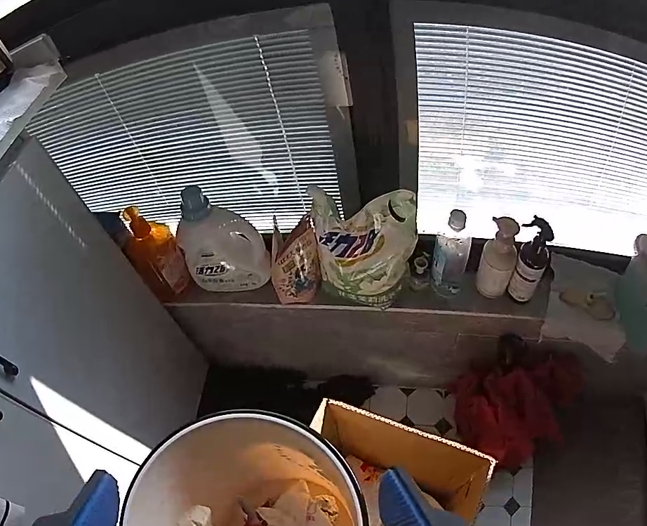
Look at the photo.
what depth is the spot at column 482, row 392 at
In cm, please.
Somewhere near 87.0 cm.
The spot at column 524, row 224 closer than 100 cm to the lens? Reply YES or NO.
YES
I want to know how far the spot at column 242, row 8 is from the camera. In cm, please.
51.0 cm from the camera.
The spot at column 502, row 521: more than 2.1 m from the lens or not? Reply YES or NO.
NO
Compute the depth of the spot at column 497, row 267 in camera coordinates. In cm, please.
About 74.7 cm from the camera.
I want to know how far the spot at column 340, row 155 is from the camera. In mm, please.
710 mm, roughly.
